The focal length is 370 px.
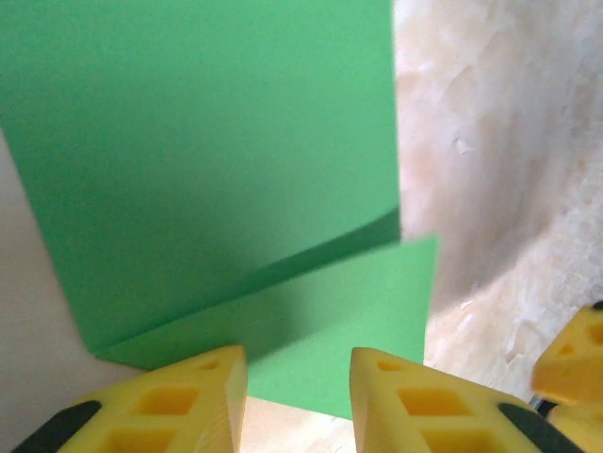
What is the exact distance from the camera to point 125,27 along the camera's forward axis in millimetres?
67

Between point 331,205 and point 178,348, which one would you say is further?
point 331,205

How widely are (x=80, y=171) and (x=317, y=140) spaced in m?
0.058

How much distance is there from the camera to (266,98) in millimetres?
88

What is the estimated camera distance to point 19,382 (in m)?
0.067

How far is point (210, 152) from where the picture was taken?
8.2cm

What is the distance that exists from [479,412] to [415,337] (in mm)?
97

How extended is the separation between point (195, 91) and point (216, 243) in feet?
0.110

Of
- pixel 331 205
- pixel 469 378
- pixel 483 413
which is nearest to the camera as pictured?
pixel 483 413

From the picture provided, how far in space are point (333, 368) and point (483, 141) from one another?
11.5cm

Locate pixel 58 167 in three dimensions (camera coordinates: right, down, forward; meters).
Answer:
(-0.042, -0.011, 0.065)

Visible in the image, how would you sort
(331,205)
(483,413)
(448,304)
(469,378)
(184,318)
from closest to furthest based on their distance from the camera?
1. (483,413)
2. (184,318)
3. (331,205)
4. (448,304)
5. (469,378)

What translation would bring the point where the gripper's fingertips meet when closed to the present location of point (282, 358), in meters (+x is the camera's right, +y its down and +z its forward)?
(-0.005, 0.003, 0.014)

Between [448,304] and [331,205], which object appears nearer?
[331,205]

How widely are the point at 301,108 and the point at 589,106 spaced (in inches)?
9.68

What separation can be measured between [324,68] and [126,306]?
75 millimetres

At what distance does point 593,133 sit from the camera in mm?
258

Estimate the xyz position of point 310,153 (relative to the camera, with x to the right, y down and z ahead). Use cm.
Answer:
(0.4, -2.1, 10.0)

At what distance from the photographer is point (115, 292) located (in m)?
0.075

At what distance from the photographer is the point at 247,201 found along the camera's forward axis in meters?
0.090

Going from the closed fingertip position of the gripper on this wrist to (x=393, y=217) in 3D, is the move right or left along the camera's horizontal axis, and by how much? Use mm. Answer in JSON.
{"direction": "right", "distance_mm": 33}

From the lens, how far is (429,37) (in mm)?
123

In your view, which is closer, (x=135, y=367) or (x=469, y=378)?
(x=135, y=367)

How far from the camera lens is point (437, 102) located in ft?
0.435

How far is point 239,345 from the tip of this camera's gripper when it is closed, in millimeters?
16

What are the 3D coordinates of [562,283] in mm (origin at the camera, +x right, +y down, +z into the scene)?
(206, 41, 282)

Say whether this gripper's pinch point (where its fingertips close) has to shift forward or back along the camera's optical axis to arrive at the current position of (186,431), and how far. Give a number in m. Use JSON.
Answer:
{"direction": "back", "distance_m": 0.037}
